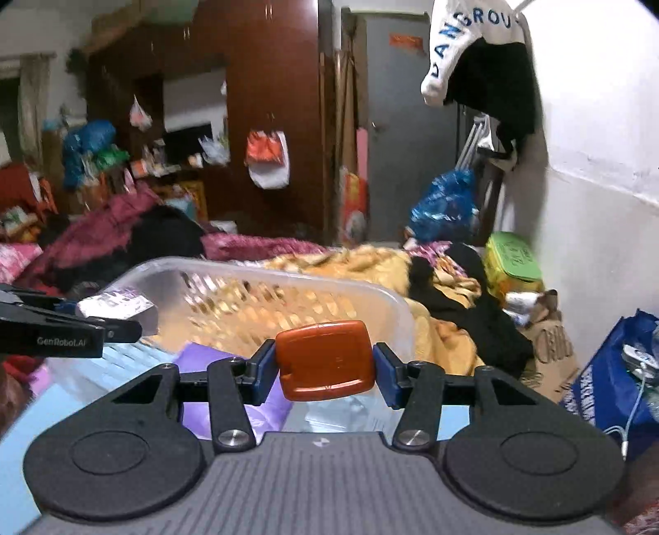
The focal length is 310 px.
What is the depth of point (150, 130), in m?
2.567
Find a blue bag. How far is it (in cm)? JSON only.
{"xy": [445, 214], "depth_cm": 134.7}
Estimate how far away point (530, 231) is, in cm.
98.2
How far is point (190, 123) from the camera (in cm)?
264.2
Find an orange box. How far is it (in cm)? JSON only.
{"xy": [325, 361], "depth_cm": 12.9}
